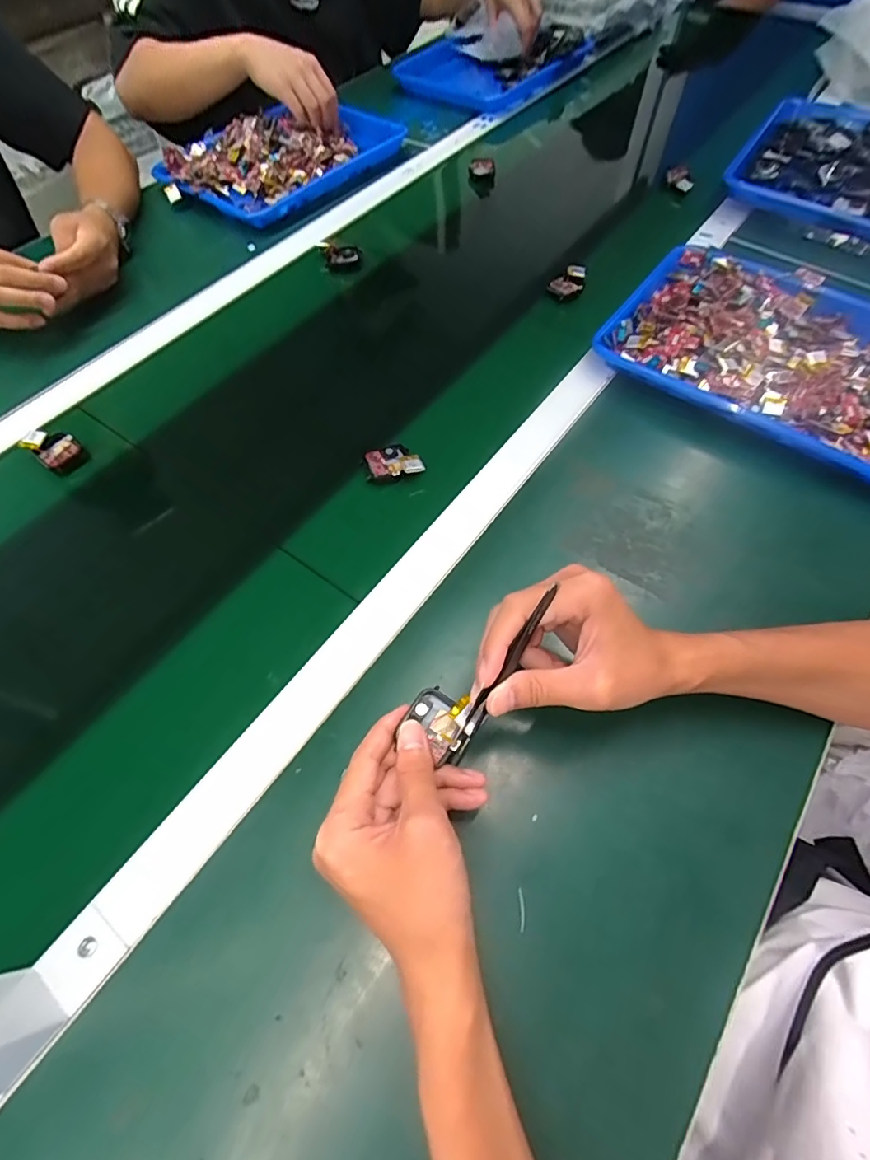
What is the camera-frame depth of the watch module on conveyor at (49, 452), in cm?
50.6
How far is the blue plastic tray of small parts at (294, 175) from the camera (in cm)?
78.6
